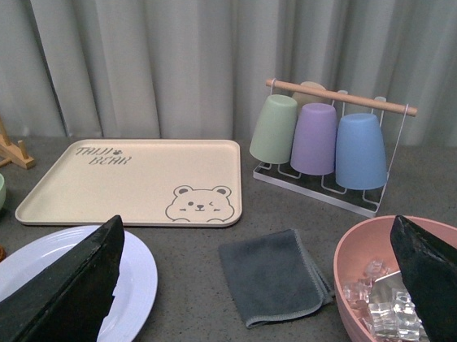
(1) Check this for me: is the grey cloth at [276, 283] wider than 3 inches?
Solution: Yes.
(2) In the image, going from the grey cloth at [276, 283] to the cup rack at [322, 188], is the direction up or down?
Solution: up
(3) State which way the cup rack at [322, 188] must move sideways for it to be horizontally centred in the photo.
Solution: left
